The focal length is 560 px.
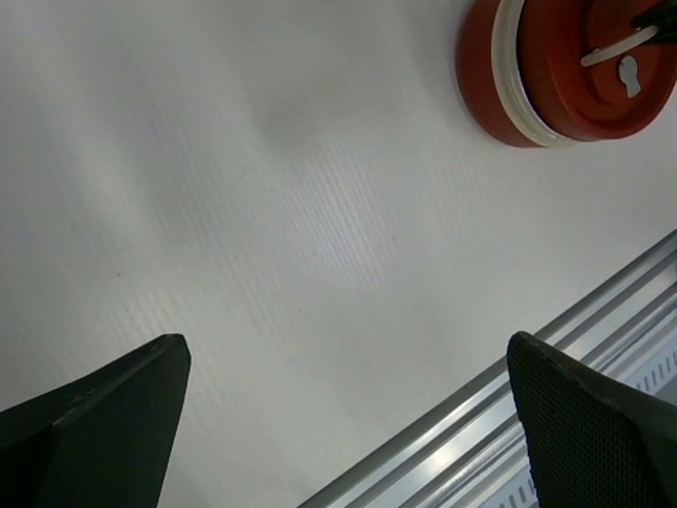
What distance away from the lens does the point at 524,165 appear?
0.408 meters

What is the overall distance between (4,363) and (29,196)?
83 millimetres

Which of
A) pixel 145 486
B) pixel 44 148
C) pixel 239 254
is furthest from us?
pixel 239 254

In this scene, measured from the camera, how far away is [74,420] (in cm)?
8.9

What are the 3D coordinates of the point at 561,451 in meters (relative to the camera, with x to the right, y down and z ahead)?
(0.045, 0.040, 0.110)

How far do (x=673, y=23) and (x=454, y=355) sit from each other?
0.240 meters

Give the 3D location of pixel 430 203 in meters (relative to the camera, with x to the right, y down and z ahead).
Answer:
(0.062, -0.033, 0.373)

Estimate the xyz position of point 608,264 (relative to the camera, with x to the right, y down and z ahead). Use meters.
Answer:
(0.227, 0.009, 0.464)

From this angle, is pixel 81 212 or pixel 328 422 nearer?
pixel 81 212

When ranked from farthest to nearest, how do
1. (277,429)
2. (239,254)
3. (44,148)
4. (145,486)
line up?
1. (277,429)
2. (239,254)
3. (44,148)
4. (145,486)

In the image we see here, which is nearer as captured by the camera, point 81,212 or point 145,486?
point 145,486

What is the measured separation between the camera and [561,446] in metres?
0.110

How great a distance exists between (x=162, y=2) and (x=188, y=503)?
277 mm

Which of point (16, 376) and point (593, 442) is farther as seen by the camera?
point (16, 376)

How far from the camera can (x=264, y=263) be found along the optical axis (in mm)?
325

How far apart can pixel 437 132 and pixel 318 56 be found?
0.313ft

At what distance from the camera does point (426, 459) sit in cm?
40.0

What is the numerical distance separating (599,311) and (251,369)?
1.007ft

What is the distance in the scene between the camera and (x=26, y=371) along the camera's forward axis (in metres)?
0.274

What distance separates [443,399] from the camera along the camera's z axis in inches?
15.75

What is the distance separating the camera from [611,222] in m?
0.460

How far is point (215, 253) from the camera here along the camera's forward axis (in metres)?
0.311

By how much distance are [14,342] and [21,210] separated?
0.065 m
